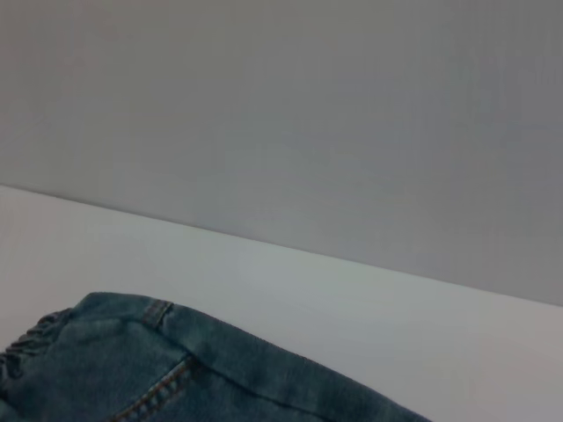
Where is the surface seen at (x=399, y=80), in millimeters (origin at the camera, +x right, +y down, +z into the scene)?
(73, -86, 348)

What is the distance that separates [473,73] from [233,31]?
0.17 metres

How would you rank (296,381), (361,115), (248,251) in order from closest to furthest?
(296,381), (361,115), (248,251)

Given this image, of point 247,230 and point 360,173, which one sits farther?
point 247,230

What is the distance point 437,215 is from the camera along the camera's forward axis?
38.3 centimetres

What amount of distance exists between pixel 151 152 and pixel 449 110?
27.6 cm

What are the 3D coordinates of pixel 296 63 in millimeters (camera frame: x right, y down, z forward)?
(7, -105, 377)

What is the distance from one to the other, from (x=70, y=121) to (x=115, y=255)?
14.4 cm

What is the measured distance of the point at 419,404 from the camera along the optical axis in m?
0.30

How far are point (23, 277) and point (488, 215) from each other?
0.39 meters

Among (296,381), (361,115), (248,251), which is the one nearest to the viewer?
(296,381)

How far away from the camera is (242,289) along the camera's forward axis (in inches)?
16.59

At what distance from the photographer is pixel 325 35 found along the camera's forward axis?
1.171ft

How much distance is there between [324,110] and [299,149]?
0.136 ft

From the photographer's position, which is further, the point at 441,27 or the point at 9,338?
the point at 9,338

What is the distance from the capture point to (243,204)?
0.47 metres

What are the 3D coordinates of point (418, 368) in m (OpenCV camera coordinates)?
(0.080, 0.096, 0.327)

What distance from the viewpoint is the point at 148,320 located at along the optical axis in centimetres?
35.9

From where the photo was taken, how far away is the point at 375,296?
1.305 ft

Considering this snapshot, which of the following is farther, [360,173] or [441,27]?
[360,173]

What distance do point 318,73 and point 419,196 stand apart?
113 mm

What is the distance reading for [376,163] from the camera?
1.265ft

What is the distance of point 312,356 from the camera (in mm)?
346
